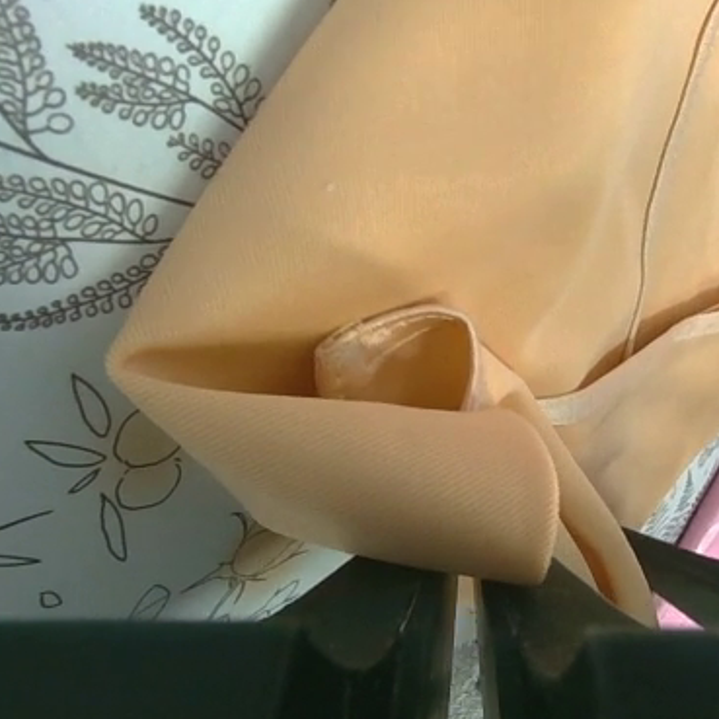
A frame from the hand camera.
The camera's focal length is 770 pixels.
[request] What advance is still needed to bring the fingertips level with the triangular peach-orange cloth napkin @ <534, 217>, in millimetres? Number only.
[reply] 35
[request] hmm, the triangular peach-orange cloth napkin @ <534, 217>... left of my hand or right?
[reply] right
